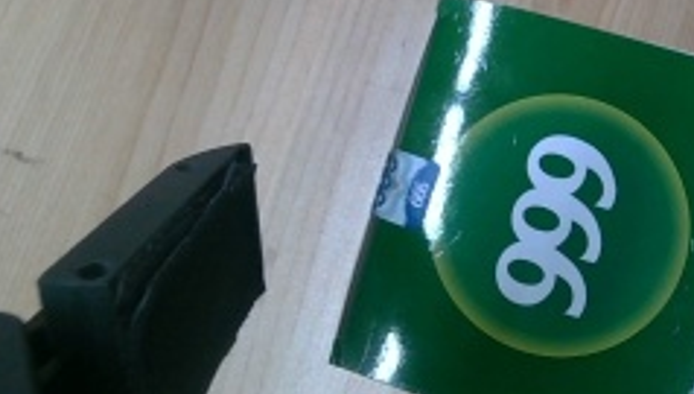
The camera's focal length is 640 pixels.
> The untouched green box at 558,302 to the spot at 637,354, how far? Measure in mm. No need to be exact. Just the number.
19
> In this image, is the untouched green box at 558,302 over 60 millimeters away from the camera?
Yes.
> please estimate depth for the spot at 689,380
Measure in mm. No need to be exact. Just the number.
120
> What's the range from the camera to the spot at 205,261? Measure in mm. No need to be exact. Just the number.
85
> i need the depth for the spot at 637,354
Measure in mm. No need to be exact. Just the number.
123
